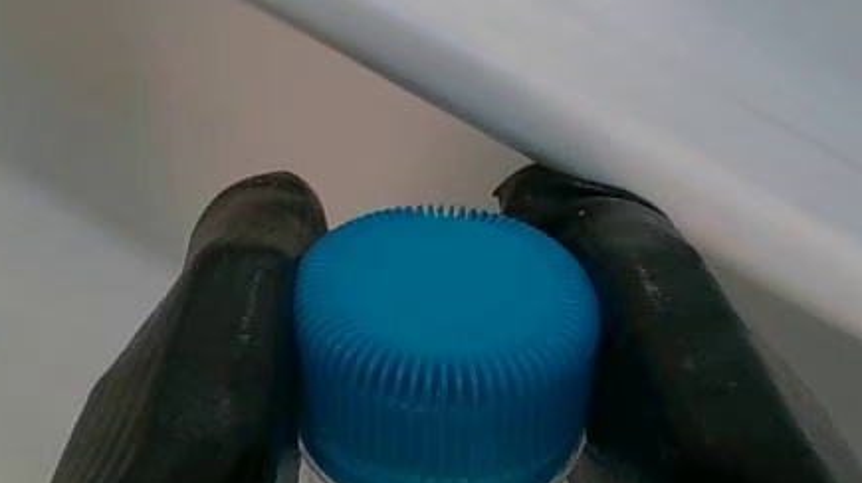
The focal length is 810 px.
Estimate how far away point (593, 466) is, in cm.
7.5
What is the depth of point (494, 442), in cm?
6.9
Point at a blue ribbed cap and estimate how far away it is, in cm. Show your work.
Position in the image: (446, 323)
Edges: (302, 363), (591, 363)
Span in pixels = 591 - 302 = 289 px
True span ~ 2.5 cm
Depth = focal length * true span / span in pixels = 810 * 2.5 / 289 = 7.0 cm
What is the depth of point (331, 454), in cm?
7.3
